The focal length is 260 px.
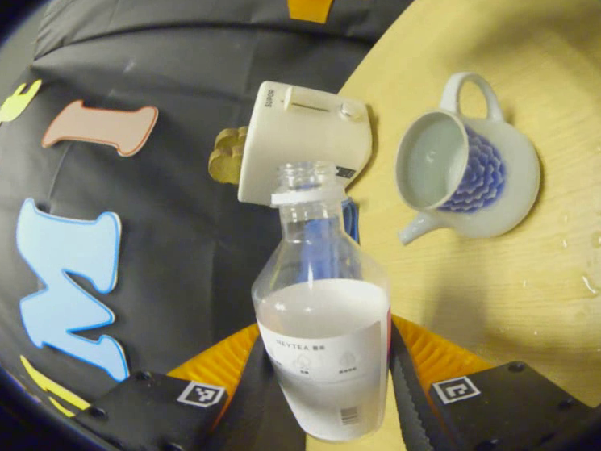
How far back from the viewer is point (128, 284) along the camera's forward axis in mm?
356

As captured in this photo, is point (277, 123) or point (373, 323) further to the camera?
point (277, 123)

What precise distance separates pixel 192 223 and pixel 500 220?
0.409 meters

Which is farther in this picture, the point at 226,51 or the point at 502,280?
the point at 226,51

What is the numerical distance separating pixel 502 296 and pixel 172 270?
0.427 metres

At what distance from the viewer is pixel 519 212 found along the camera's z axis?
0.340 feet

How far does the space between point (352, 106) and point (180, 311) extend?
42.8 centimetres

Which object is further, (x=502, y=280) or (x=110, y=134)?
(x=110, y=134)

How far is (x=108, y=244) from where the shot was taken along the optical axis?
13.94 inches

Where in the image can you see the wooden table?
(572, 77)

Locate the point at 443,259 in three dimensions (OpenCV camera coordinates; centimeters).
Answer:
(11.6, 3.3, 18.7)

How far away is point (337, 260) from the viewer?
104 millimetres

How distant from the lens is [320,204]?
105mm

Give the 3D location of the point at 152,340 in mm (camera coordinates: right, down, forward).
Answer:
(-258, 225, 348)

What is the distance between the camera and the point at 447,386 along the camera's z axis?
61 millimetres

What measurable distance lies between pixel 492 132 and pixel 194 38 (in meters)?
0.495

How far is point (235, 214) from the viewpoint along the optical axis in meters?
0.420

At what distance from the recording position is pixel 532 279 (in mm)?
104
